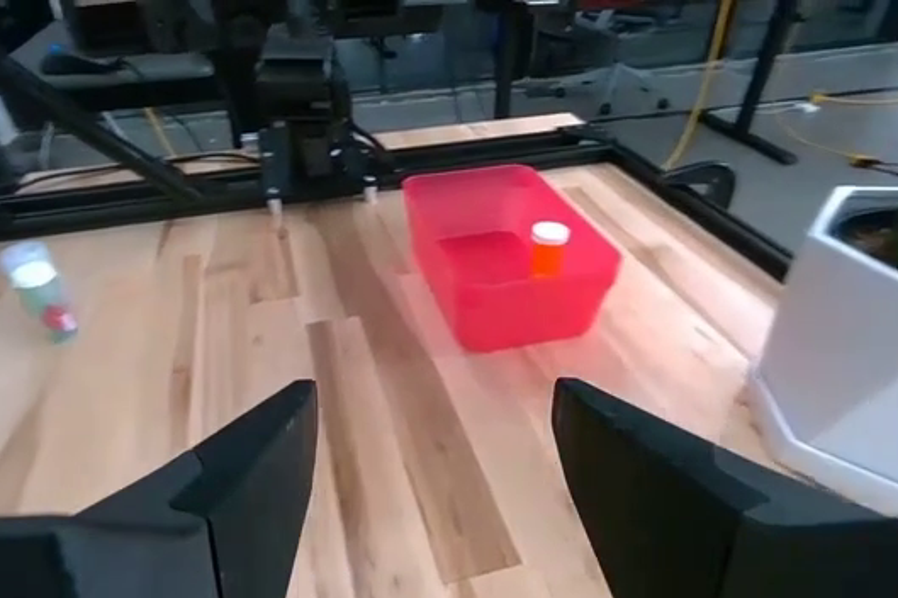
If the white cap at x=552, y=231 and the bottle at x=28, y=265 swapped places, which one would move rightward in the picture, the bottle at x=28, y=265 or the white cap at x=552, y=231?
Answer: the bottle
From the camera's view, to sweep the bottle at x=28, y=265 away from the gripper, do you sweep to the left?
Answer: yes
